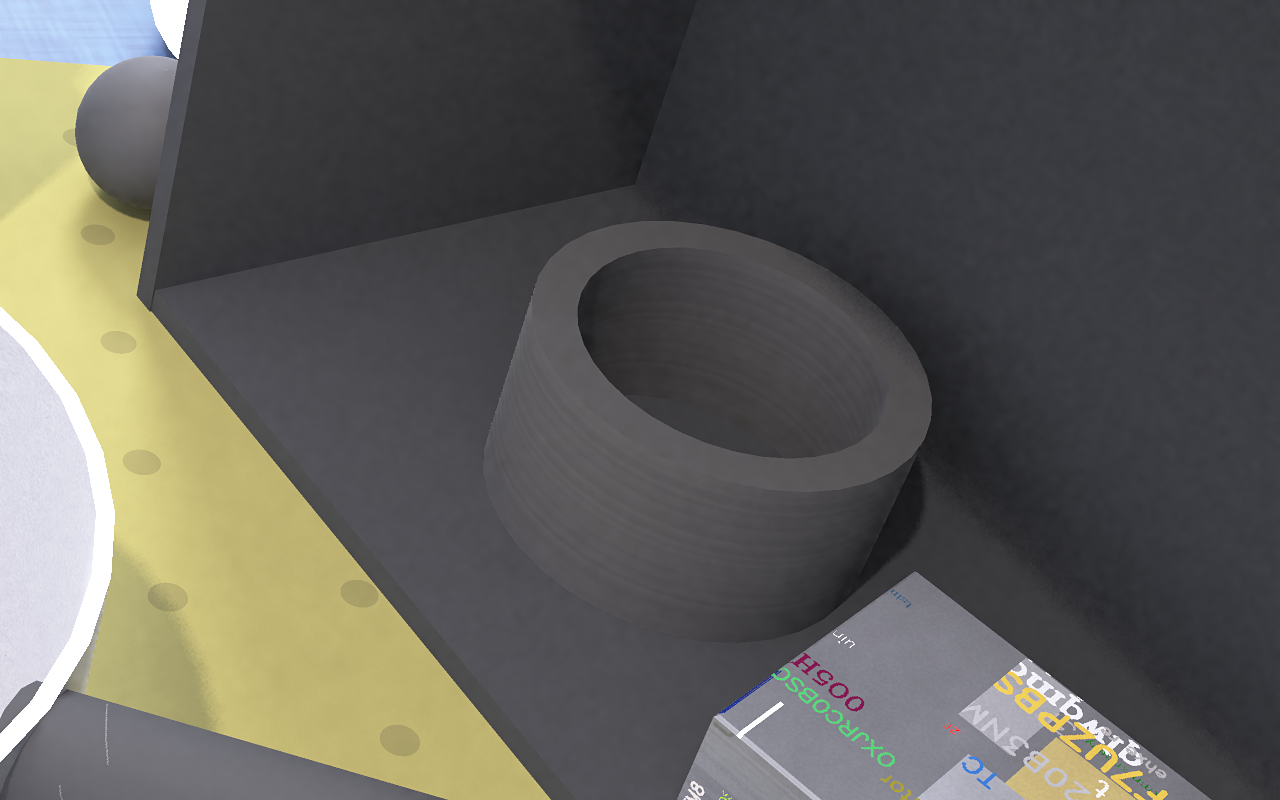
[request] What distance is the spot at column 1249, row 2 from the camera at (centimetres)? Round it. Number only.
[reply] 48
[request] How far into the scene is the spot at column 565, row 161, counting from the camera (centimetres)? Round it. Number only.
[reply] 62
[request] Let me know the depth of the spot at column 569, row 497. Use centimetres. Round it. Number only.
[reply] 50
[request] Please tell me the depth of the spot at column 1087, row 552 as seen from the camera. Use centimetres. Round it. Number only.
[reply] 55
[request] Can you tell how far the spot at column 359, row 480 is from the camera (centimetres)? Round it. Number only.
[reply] 52
